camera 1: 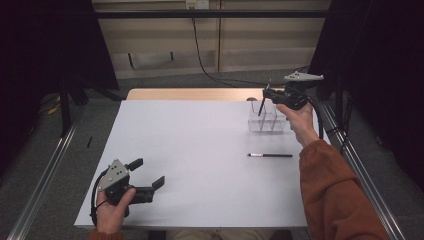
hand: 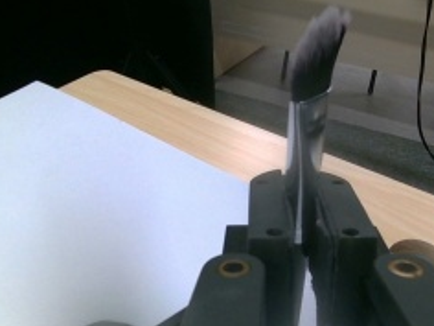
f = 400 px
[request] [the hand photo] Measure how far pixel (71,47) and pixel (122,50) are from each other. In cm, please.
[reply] about 17.0 cm
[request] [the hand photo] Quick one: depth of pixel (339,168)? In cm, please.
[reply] about 40.9 cm
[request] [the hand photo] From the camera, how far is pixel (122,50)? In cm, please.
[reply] about 123.0 cm
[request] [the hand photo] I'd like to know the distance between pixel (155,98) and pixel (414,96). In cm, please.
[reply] about 149.5 cm
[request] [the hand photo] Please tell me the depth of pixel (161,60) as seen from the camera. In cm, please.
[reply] about 136.0 cm
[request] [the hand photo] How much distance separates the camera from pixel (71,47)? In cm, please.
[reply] about 109.7 cm
